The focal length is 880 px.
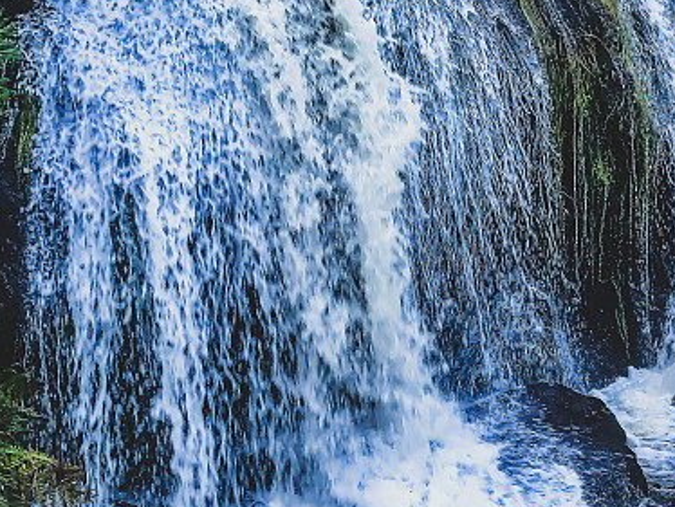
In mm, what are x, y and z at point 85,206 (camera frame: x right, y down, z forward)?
(-1664, -328, 6324)

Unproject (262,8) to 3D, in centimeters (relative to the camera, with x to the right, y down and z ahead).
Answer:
(-58, -198, 719)

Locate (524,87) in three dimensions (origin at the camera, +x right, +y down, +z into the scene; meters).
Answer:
(1.68, -1.50, 7.72)

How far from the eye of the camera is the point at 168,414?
6.24 meters

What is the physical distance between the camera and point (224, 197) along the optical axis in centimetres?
661

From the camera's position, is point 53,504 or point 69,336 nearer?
point 53,504

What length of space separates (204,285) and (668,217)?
14.7 ft

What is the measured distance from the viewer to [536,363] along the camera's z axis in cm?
761

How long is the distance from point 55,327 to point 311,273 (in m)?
1.76

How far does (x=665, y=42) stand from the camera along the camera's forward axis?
8.47 m

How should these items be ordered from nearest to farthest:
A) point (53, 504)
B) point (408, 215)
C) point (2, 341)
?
point (53, 504), point (2, 341), point (408, 215)

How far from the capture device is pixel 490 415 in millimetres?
7039

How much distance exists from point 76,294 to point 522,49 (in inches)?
169

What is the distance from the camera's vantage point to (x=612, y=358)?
7.87m

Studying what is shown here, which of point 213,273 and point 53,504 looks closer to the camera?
point 53,504

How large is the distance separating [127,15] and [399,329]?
3.16m

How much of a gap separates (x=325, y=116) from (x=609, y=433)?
328 centimetres

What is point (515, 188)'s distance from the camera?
7.60 metres

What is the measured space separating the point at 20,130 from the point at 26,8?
1.02m

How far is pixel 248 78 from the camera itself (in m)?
6.94

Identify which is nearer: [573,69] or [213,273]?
[213,273]

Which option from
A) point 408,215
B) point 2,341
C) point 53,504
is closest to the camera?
point 53,504

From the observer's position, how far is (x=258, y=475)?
251 inches
